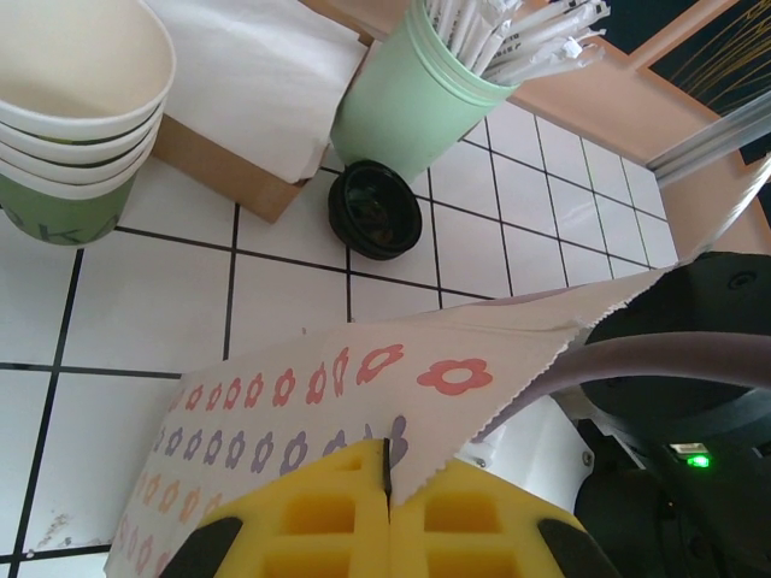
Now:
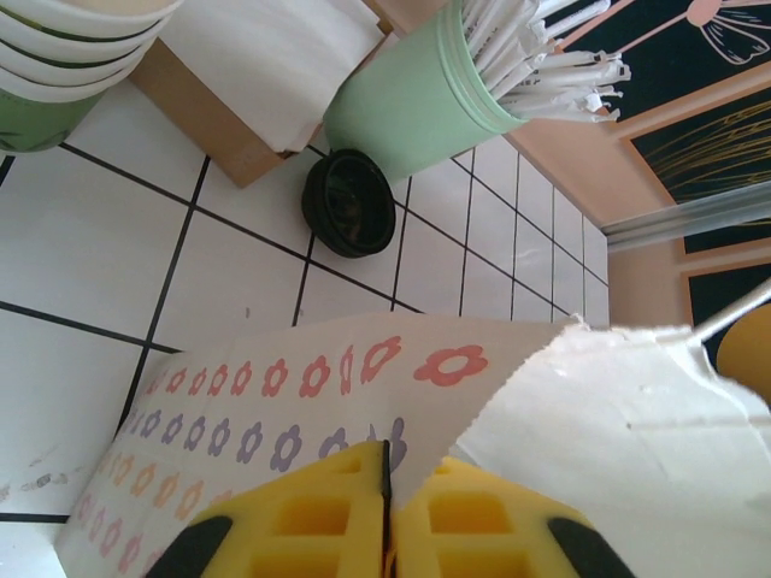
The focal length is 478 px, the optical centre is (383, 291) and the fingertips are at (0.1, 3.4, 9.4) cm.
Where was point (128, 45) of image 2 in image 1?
[141, 132]
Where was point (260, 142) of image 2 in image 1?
[276, 179]
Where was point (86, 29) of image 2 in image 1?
[105, 132]
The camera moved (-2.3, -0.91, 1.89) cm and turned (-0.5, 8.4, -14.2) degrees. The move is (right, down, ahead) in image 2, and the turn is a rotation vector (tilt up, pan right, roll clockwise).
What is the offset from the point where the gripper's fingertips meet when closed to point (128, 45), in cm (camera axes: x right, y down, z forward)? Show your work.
Same point in image 1: (141, 132)
Lens distortion: small
Without the rotation = (141, 132) rotated by (0.5, -8.4, 14.2) degrees = (98, 45)
Disparity in x = 98 - 128 = -30 px
Pixels from centre = 98 - 383 = -285 px
Depth = (focal length * move right - pixels from centre * move ahead) / disparity = (478 * (-2.3) - (-285) * 1.89) / (-30) = (-1099.4 - (-538.65)) / (-30) = -560.75 / (-30) = 18.7 cm
Right of the camera ~ -10.1 cm
Down from the camera ~ -9.8 cm
From the fingertips = (right, down, depth) - fingertips = (-10.1, -9.8, 18.7) - (0.1, 3.4, 9.4) = (-10.2, -13.2, 9.3) cm
Is that point where the fingertips would close? no
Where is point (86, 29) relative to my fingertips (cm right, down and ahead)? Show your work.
Same point in image 1: (105, 132)
Lens distortion: small
Without the rotation = (105, 132) rotated by (0.5, -8.4, 14.2) degrees = (57, 32)
Disparity in x = 57 - 86 = -29 px
Pixels from centre = 57 - 383 = -326 px
Depth = (focal length * move right - pixels from centre * move ahead) / disparity = (478 * (-2.3) - (-326) * 1.89) / (-29) = (-1099.4 - (-616.14)) / (-29) = -483.26 / (-29) = 16.7 cm
Right of the camera ~ -10.5 cm
Down from the camera ~ -9.3 cm
From the fingertips = (right, down, depth) - fingertips = (-10.5, -9.3, 16.7) - (0.1, 3.4, 9.4) = (-10.6, -12.7, 7.3) cm
Is that point where the fingertips would close? no
